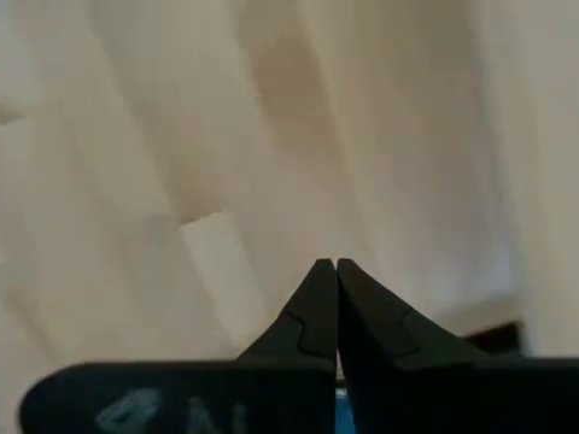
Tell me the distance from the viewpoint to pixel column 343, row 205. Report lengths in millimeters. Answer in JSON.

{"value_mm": 309}

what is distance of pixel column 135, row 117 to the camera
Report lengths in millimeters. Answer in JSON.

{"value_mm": 292}

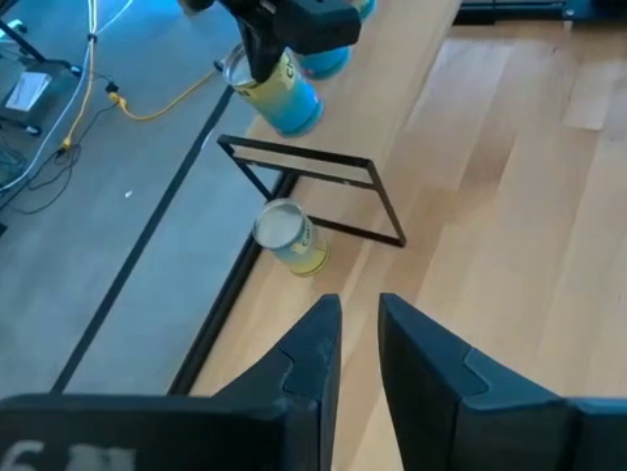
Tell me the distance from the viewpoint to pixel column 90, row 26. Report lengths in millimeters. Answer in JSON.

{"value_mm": 3147}

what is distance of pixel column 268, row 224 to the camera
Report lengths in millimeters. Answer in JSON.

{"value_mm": 529}

